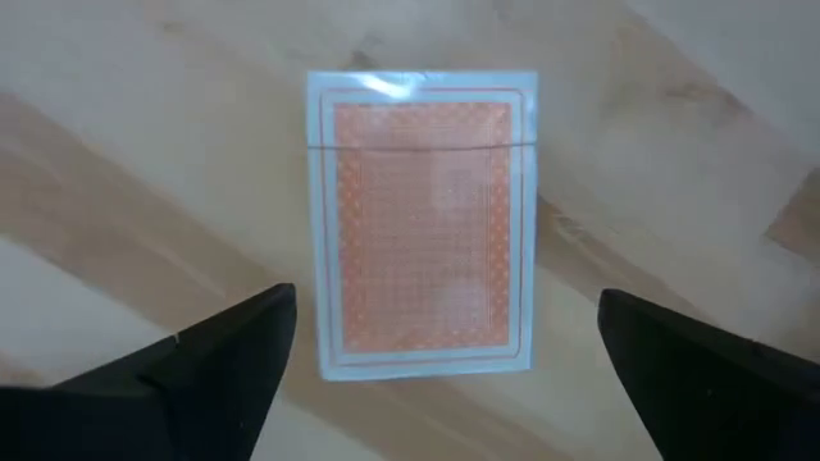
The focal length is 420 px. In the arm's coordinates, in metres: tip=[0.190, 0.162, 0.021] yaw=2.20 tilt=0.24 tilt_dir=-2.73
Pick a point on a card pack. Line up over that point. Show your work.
Card pack: at (423, 220)
Going straight down, the gripper lands at: (443, 286)
Error right in the picture ≈ -0.007 m
Error up in the picture ≈ 0.020 m
Picture right, in the arm's axes = (cos(yaw), sin(yaw)) = (cos(2.20), sin(2.20)) = (-0.589, 0.808)
Picture up, in the arm's axes = (-sin(yaw), cos(yaw)) = (-0.808, -0.589)
Move = error right × picture right + error up × picture up = -0.007 × (-0.589, 0.808) + 0.020 × (-0.808, -0.589) = (-0.012, -0.017) m
Target = tip + move = (0.190, 0.162) + (-0.012, -0.017) = (0.178, 0.145) m
Distance to move = √((-0.012)² + (-0.017)²) = 0.021 m
Lined up already (within 0.02 m)? 0.021 ≥ 0.02, so no
